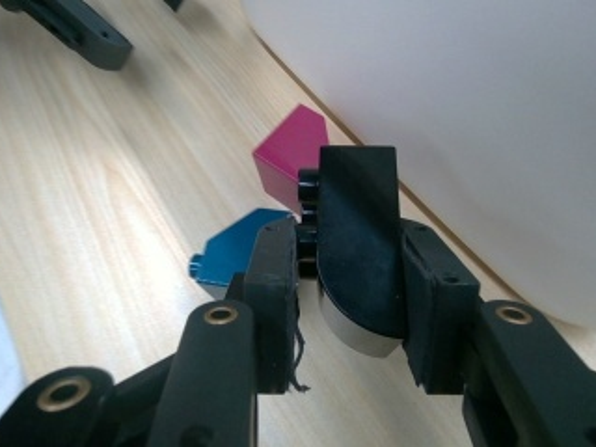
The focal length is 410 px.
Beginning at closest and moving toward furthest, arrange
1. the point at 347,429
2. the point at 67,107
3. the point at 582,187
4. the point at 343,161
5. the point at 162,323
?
1. the point at 582,187
2. the point at 343,161
3. the point at 347,429
4. the point at 162,323
5. the point at 67,107

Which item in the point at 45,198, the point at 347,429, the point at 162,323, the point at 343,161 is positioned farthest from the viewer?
the point at 45,198

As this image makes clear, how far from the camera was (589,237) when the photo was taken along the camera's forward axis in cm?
10.0

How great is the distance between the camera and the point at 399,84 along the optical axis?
13.0 cm

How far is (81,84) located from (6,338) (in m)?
0.141

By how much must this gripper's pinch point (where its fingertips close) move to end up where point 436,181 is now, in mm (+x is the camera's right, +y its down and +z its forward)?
(40, -22, 35)

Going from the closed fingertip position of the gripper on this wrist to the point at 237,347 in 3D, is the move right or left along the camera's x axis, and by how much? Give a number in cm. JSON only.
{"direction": "left", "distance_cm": 2.0}

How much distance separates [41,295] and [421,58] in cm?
17.9

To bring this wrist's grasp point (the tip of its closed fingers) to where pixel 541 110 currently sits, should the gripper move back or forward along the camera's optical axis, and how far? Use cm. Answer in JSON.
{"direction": "back", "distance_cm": 2.4}

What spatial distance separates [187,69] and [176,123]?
39 millimetres

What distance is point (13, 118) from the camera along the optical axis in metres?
0.226

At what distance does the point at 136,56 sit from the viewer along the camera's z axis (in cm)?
24.0

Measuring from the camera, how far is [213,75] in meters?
0.227

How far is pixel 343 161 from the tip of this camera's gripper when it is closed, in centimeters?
2.4

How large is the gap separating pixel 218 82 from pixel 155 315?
0.129m

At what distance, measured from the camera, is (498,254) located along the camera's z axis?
0.464 ft

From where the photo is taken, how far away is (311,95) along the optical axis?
214 mm

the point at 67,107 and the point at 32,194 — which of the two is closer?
the point at 32,194

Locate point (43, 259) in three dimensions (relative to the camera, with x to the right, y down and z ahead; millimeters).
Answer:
(-116, 17, 186)

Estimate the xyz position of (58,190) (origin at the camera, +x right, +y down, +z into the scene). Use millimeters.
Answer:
(-118, -16, 202)

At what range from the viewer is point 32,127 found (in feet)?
0.728

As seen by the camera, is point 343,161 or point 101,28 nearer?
point 343,161

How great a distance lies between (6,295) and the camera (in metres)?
0.181

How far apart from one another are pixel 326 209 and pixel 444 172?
2.22 inches

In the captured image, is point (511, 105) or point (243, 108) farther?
point (243, 108)

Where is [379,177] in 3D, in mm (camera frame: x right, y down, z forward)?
(22, -12, 109)

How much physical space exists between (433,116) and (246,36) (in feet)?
0.511
